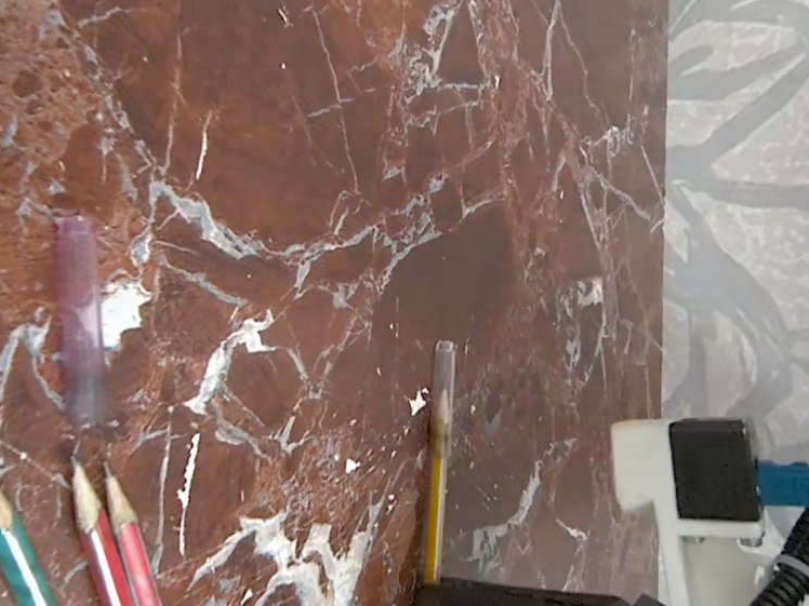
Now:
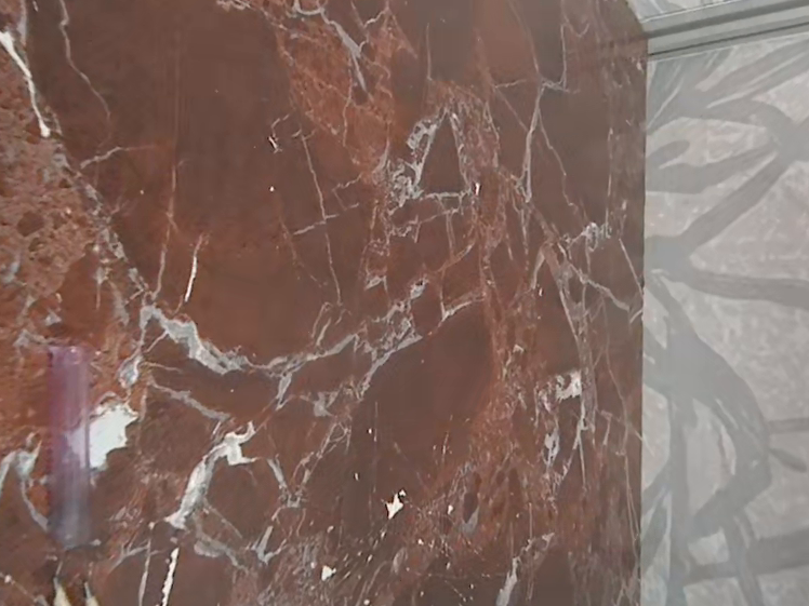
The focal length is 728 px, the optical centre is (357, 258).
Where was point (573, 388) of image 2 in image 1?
[595, 295]
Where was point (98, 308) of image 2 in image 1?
[105, 180]
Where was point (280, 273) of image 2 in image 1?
[295, 156]
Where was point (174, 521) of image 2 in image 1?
[194, 406]
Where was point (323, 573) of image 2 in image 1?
[347, 465]
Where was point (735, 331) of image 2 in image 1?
[758, 240]
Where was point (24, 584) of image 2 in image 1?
[40, 462]
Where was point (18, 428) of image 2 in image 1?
[26, 301]
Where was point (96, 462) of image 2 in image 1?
[110, 342]
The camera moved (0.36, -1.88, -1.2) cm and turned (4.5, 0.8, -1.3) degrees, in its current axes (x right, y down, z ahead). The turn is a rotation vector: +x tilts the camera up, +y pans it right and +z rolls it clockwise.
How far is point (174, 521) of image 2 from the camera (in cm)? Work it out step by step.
Same point in image 1: (194, 406)
Lens distortion: small, but non-square pixels can throw off triangulation
Estimated depth ≈ 22.1 cm
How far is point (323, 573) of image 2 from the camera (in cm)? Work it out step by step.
Same point in image 1: (347, 465)
Lens distortion: small, but non-square pixels can throw off triangulation
Estimated depth ≈ 27.8 cm
